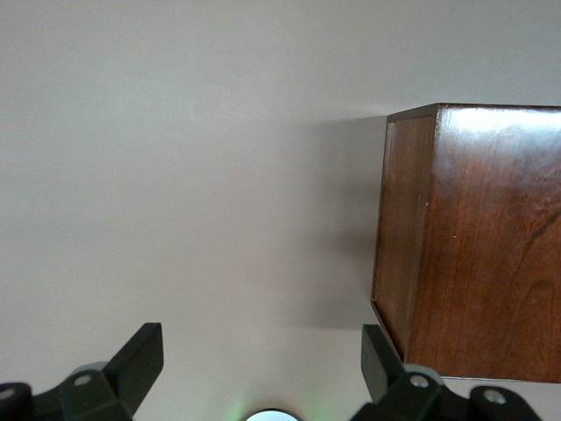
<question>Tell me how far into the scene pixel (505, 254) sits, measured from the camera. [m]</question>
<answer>Pixel (505, 254) is at a depth of 0.404m.</answer>
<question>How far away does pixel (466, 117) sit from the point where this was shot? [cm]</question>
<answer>In this image, the depth of pixel (466, 117) is roughly 37.3cm.</answer>
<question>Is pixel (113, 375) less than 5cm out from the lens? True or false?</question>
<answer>False</answer>
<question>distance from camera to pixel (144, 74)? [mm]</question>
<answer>From the lens, pixel (144, 74) is about 574mm away.</answer>
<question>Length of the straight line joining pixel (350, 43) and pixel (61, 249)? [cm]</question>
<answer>Pixel (61, 249) lies at a distance from pixel (350, 43) of about 64.4cm.</answer>
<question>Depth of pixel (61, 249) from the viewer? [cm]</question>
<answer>In camera coordinates, pixel (61, 249) has a depth of 64.6cm.</answer>
